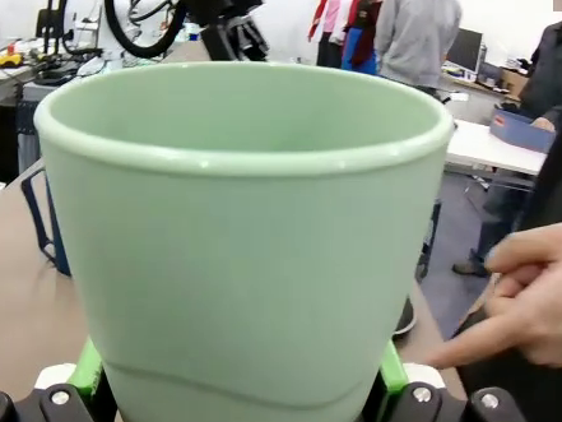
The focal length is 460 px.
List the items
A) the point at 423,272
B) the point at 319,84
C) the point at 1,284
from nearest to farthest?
1. the point at 319,84
2. the point at 1,284
3. the point at 423,272

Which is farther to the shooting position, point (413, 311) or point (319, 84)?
point (413, 311)

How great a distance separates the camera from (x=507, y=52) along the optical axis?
398.0 cm

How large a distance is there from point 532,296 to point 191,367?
227 mm

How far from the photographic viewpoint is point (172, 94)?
0.118 m

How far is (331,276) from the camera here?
6.8 centimetres

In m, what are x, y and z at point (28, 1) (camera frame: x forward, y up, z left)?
(3.532, 1.940, 2.342)

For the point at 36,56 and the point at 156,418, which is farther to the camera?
the point at 36,56

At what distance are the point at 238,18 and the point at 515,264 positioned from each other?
46.3 centimetres

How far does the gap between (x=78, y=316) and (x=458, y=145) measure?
1.290 metres

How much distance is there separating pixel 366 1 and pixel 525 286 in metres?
3.526

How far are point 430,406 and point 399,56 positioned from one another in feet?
7.305

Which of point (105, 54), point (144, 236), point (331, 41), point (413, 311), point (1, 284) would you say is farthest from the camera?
point (331, 41)

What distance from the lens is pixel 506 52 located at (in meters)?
3.993

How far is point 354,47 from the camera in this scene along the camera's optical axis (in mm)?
3484

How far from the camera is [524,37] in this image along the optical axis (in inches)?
148.19

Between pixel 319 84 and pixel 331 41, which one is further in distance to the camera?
pixel 331 41

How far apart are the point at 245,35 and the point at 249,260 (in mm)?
580

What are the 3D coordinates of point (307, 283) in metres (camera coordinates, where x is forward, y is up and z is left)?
(0.067, -0.011, -0.004)

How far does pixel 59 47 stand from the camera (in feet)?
6.785

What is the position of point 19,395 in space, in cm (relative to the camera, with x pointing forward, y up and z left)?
(31.6, -15.6, 21.2)

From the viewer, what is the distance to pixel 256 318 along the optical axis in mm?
69

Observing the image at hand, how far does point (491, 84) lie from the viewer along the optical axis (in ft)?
12.357
